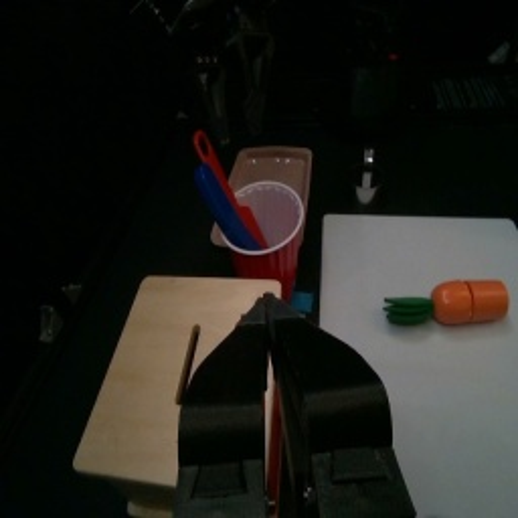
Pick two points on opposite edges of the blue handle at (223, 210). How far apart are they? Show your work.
Actual span ≈ 2.1 cm
Edge pixels: (215, 216), (232, 205)
Apparent span = sqrt((232 - 215)^2 + (216 - 205)^2) = 20 px
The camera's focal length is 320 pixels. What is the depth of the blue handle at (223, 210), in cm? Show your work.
Depth = focal length * actual span / apparent span = 320 * 2.1 / 20 = 33.6 cm
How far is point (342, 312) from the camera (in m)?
0.398
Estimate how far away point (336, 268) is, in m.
0.439
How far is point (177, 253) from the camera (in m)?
0.500
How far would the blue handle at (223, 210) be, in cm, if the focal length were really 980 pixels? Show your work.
Depth = focal length * actual span / apparent span = 980 * 2.1 / 20 = 102.9 cm
